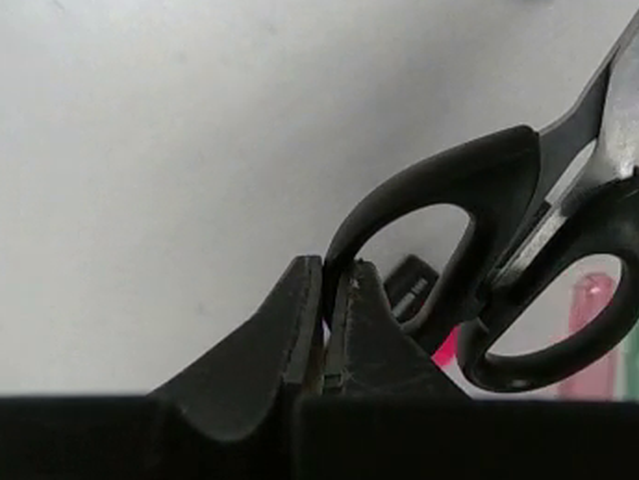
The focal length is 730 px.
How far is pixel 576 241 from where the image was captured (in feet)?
0.427

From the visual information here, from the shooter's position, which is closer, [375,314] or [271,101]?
[375,314]

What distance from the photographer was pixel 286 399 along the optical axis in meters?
0.080

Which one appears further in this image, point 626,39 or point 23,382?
point 23,382

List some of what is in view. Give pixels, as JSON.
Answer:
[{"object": "scissors", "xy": [584, 165]}]

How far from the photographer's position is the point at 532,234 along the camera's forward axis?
0.432 ft

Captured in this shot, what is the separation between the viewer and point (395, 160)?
0.336 meters

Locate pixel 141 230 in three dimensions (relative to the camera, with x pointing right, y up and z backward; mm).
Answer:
(-82, 5, -343)

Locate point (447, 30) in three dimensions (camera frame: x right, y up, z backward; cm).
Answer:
(5.7, 9.3, -31.4)

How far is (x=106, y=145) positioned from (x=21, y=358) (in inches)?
4.65

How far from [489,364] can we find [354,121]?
7.38 inches

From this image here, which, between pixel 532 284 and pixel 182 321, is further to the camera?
pixel 182 321

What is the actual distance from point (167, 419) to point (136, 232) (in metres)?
0.312

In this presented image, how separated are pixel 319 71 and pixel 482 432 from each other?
0.297 metres

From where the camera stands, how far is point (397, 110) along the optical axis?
0.327 m

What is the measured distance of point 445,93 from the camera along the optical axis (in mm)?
325

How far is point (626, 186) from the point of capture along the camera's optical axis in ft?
0.402

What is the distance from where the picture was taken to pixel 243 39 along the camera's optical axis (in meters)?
0.311
